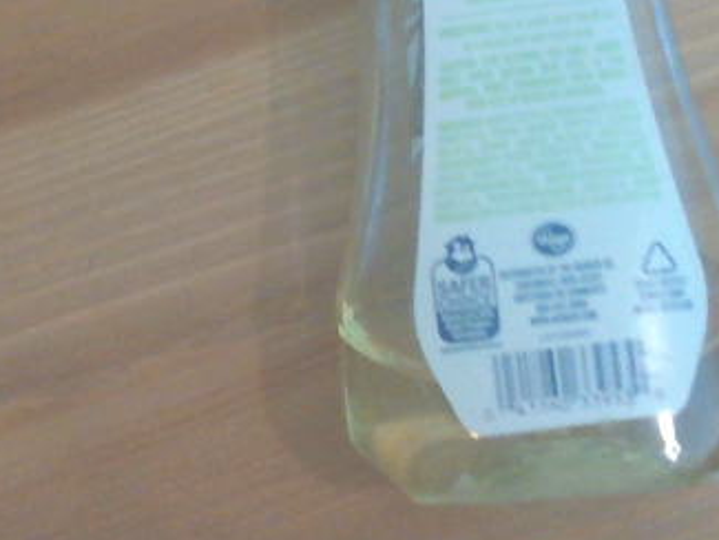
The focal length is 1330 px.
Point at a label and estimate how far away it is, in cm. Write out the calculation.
Location: (558, 273)
Endpoints: (424, 152), (656, 121)
Size in pixels = √((656 − 424)² + (152 − 121)²) = 234 px
Physical size ≈ 4.0 cm
Depth = focal length × physical size / size in pixels = 1330 × 4.0 / 234 = 22.7 cm
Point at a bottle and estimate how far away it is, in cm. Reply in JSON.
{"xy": [554, 335], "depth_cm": 22.2}
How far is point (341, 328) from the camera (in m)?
0.248
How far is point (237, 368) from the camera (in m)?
0.264
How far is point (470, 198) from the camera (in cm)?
22.8
